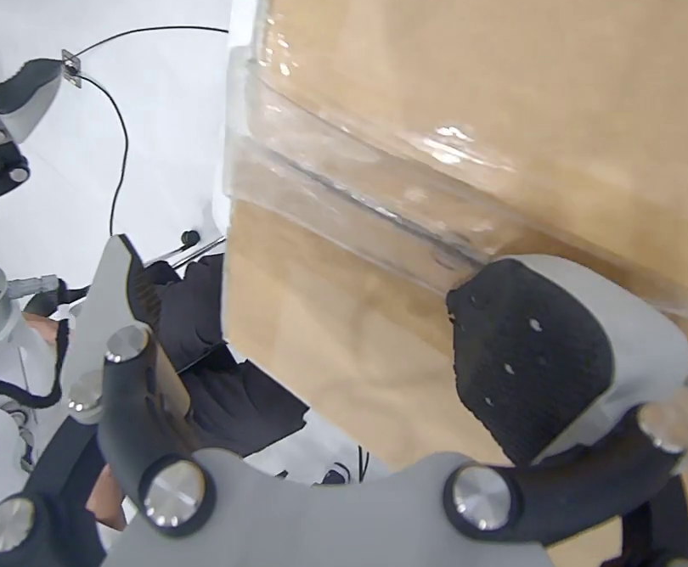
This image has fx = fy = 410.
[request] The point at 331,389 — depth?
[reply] 18.2 centimetres
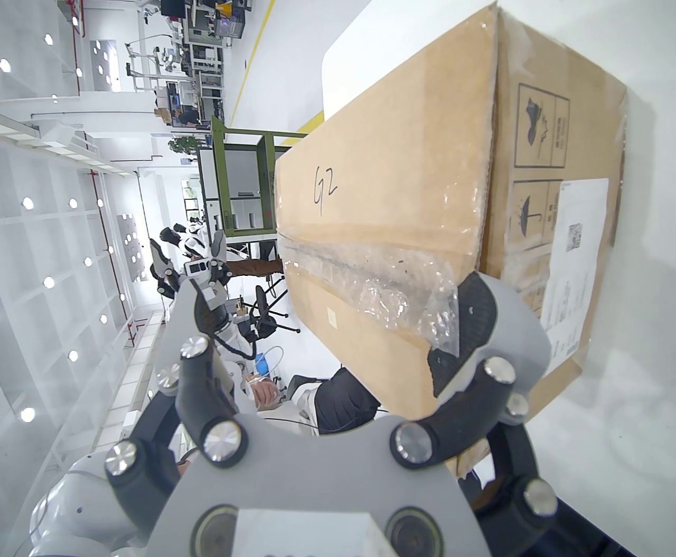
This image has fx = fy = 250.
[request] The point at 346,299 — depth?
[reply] 21.0 centimetres
